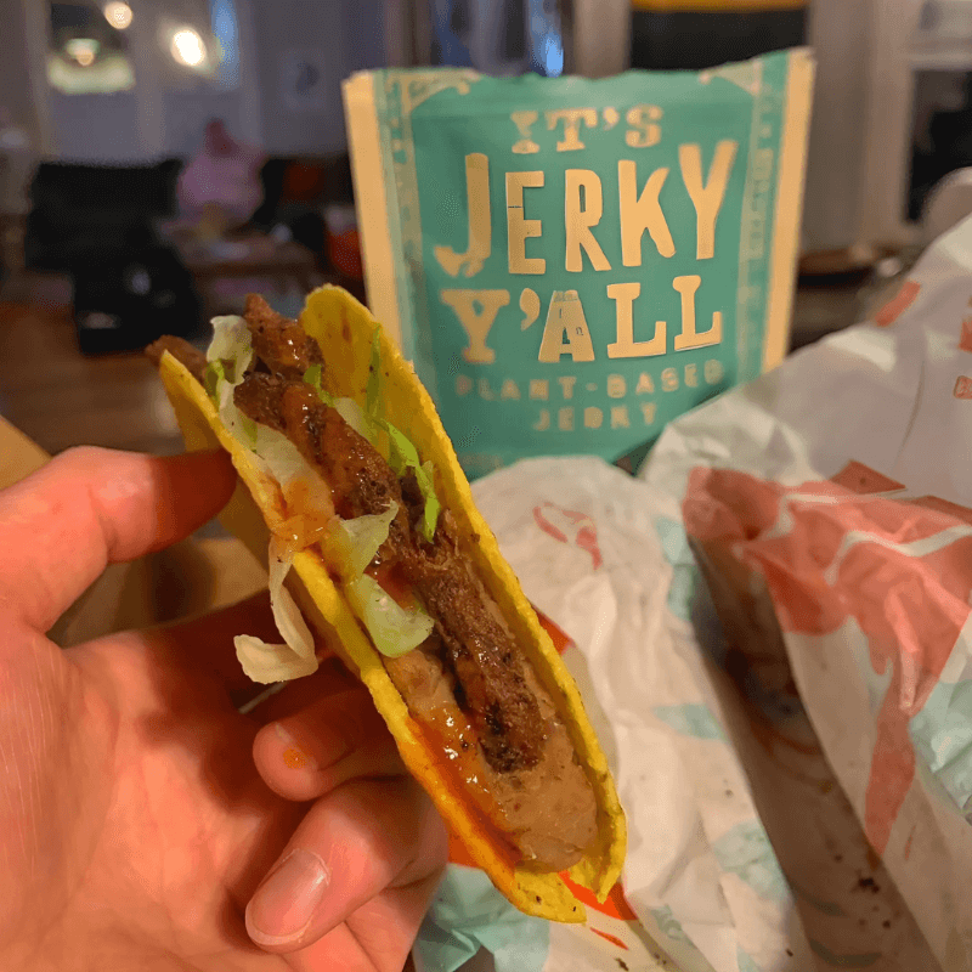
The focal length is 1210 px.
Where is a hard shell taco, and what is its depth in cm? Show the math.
Location: (402, 588)
Endpoints: (237, 321), (602, 899)
Size in the image = sqrt((602 - 237)**2 + (899 - 321)**2) = 684 px
Real size ~ 12.9 cm
Distance from the camera = focal length * real size / size in the image = 1210 * 12.9 / 684 = 22.8 cm
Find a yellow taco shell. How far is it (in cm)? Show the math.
Location: (349, 637)
Endpoints: (300, 316), (582, 919)
Size in the image = sqrt((582 - 300)**2 + (919 - 316)**2) = 666 px
Real size ~ 12.6 cm
Distance from the camera = focal length * real size / size in the image = 1210 * 12.6 / 666 = 22.9 cm
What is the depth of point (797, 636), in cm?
30.7
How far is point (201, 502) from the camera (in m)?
0.278
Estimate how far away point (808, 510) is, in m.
0.317
